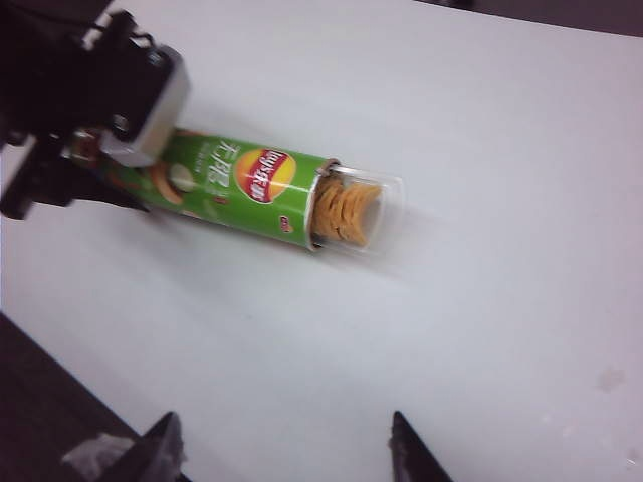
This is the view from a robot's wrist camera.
the point at column 37, row 319 z distance from camera (m) = 0.420
measured depth of the point at column 141, row 295 (m) = 0.399
lens-to-point at column 61, row 180 distance (m) = 0.316
the point at column 6, row 332 z-depth (m) = 0.422
the point at column 208, row 89 z distance from camera (m) = 0.467
